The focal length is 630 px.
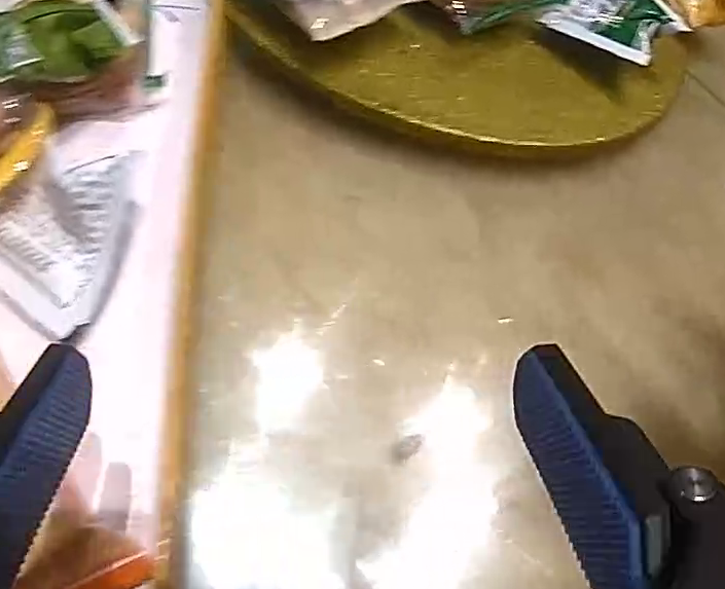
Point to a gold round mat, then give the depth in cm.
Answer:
(471,98), 29.0 cm

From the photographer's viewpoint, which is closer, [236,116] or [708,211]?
[236,116]

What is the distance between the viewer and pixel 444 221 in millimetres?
277

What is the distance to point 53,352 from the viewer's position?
10.2 centimetres

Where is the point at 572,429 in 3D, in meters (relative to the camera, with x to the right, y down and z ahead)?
(0.033, 0.022, 0.094)

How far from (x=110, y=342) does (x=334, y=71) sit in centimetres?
16.6

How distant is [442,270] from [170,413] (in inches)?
5.82

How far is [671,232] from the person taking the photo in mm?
299

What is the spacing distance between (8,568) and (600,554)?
3.23 inches

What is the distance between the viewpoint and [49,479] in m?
0.091

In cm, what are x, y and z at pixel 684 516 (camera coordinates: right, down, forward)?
(4.3, 3.1, 7.4)

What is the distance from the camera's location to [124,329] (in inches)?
7.51

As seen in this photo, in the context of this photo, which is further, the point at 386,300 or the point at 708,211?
the point at 708,211

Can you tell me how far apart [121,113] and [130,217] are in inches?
1.95

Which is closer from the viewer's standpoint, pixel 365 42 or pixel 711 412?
pixel 711 412

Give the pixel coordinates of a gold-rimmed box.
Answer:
(192, 170)

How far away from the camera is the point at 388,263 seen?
0.857 ft

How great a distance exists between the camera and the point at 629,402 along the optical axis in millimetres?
250

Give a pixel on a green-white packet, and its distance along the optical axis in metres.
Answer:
(610,10), 0.310 metres

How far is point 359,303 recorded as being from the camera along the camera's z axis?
0.250m
